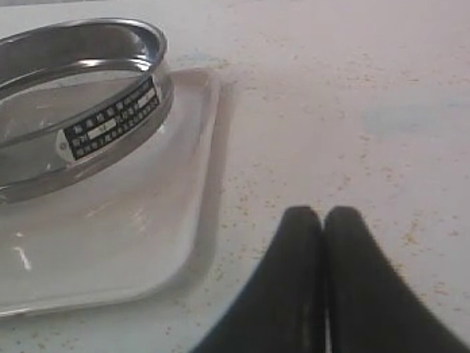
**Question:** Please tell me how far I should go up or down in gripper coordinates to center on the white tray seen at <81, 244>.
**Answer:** down by 0.165 m

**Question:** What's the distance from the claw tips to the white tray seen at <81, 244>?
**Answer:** approx. 0.334 m

